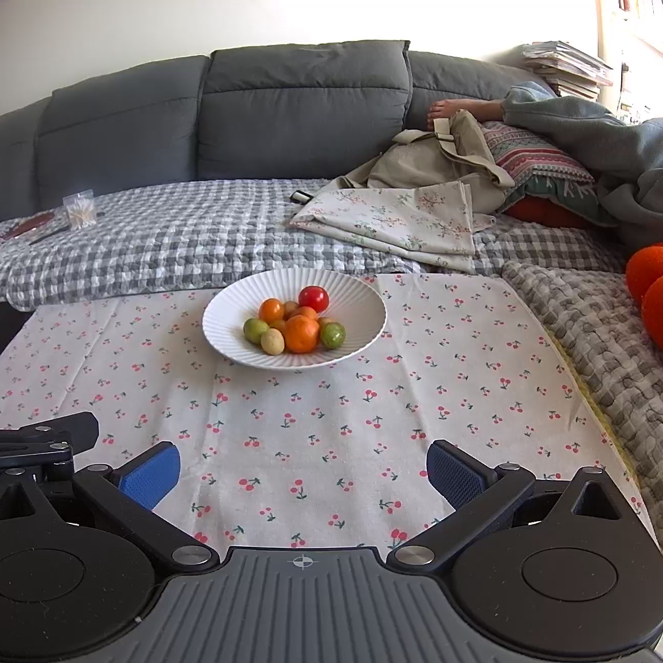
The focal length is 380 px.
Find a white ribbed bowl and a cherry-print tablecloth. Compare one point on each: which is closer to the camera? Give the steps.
White ribbed bowl: pixel (227, 311), depth ≈ 46.5 cm
Cherry-print tablecloth: pixel (431, 367), depth ≈ 41.3 cm
Compare the depths: 41.3 < 46.5
Closer: cherry-print tablecloth
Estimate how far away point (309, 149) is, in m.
0.89
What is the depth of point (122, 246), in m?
0.58
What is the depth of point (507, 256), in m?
0.56
